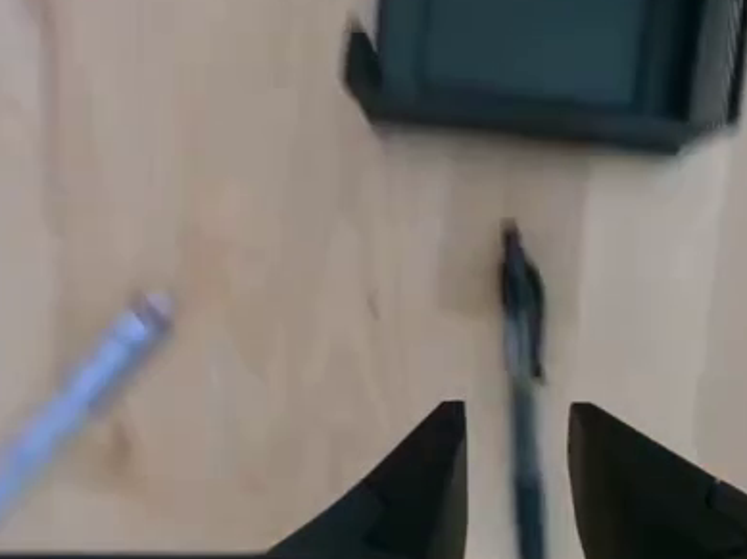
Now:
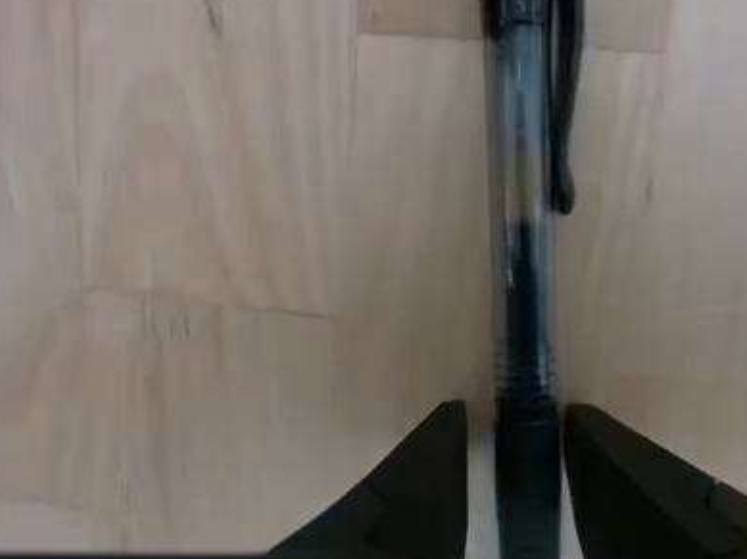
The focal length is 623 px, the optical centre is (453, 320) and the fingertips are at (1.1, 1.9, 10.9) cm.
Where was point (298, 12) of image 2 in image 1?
[412, 308]
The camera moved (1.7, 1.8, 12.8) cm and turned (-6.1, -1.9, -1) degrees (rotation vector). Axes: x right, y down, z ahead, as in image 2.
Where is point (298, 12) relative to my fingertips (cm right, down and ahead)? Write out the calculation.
In image 1: (412, 308)
Lens distortion: small
Corrected for the turn = (412, 308) rotated by (6.1, 1.9, 1) degrees = (433, 241)
Parallax in y = 241 - 12 = 229 px
Pixels from centre = 241 - 320 = -79 px
Depth = (focal length × move down - pixels from centre × move ahead) / parallax = (623 × 1.8 - (-79) × 12.8) / 229 = (1121.4 - (-1011.2)) / 229 = 2132.6 / 229 = 9.3 cm
Right of the camera = (x - centre x) × depth / focal length = (298 - 453) × 9.3 / 623 = -2.3 cm
Down from the camera = (y - centre y) × depth / focal length = (12 - 320) × 9.3 / 623 = -4.6 cm
Offset = (right, down, depth) - fingertips = (-2.3, -4.6, 9.3) - (1.1, 1.9, 10.9) = (-3.4, -6.5, -1.6) cm
Between the fingers? no
